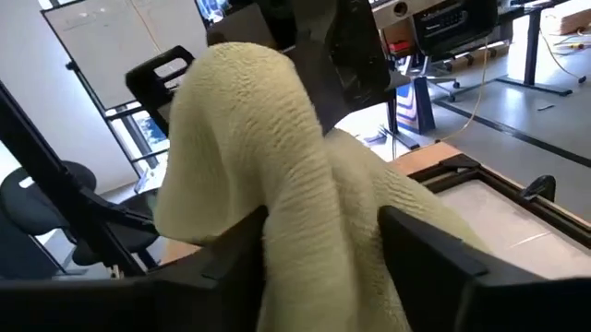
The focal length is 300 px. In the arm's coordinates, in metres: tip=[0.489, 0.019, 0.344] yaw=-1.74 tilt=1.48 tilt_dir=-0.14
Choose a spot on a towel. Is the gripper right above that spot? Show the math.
Towel: at (305, 230)
Spot straight below the gripper: (328, 218)
Offset right in the image ≈ -0.006 m
Offset up in the image ≈ -0.021 m
Image right, in the arm's axes = (cos(yaw), sin(yaw)) = (cos(-1.74), sin(-1.74)) = (-0.168, -0.986)
Image up, in the arm's axes = (-sin(yaw), cos(yaw)) = (0.986, -0.168)
Move = offset right × image right + offset up × image up = -0.006 × (-0.168, -0.986) + (-0.021) × (0.986, -0.168) = (-0.020, 0.009) m
New position = tip + move = (0.489, 0.019) + (-0.020, 0.009) = (0.469, 0.028) m
Distance to move = √((-0.020)² + 0.009²) = 0.022 m
Lined up (within 0.02 m)? 0.022 ≥ 0.02, so no
